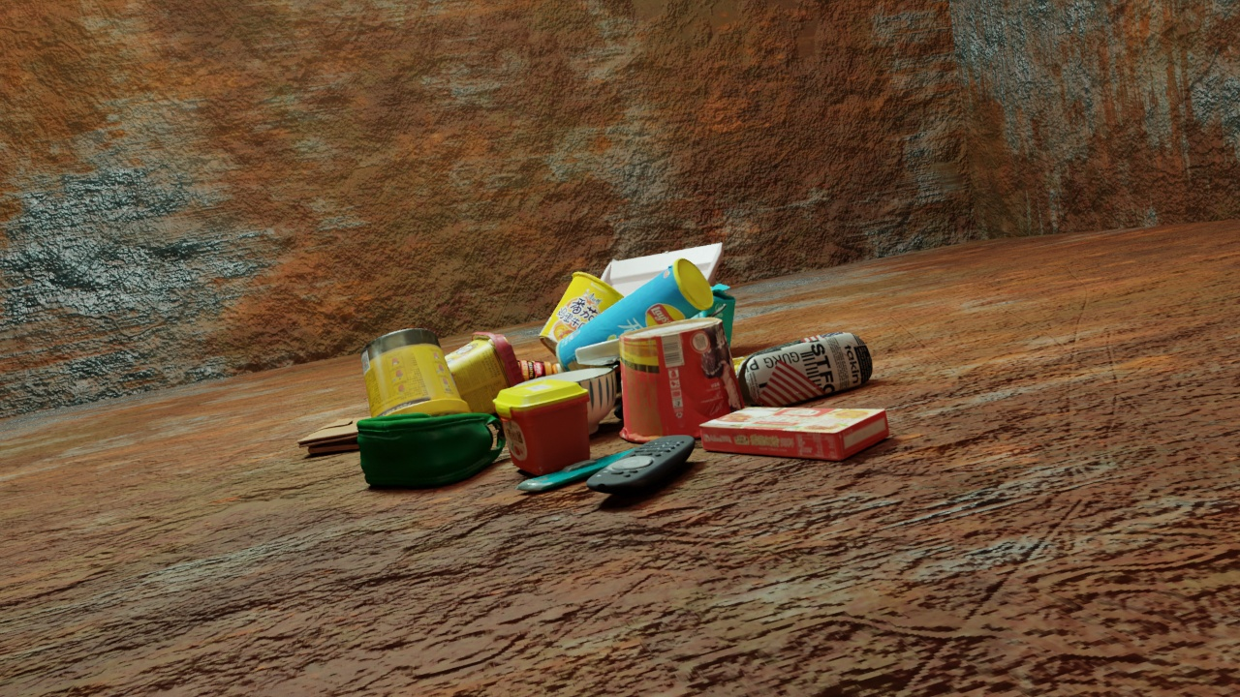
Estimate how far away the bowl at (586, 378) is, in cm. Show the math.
Edges: (532, 379), (616, 379)
True span across the line of sight ≈ 9.3 cm
Span in pixels = 616 - 532 = 84 px
Focal length ≈ 890 px
Depth = focal length · true span / span in pixels = 890 · 9.3 / 84 = 98.5 cm
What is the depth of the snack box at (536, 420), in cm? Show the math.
Edges: (540, 377), (540, 475)
True span across the line of sight ≈ 9.3 cm
Span in pixels = 475 - 377 = 98 px
Depth = focal length · true span / span in pixels = 890 · 9.3 / 98 = 84.5 cm
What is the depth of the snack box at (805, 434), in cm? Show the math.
Edges: (700, 434), (889, 434)
True span across the line of sight ≈ 16.6 cm
Span in pixels = 889 - 700 = 189 px
Depth = focal length · true span / span in pixels = 890 · 16.6 / 189 = 78.2 cm
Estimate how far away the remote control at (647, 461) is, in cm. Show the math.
Edges: (593, 490), (695, 440)
True span across the line of sight ≈ 9.4 cm
Span in pixels = √((695 - 593)² + (490 - 440)²) = 114 px
Depth = focal length · true span / span in pixels = 890 · 9.4 / 114 = 73.4 cm
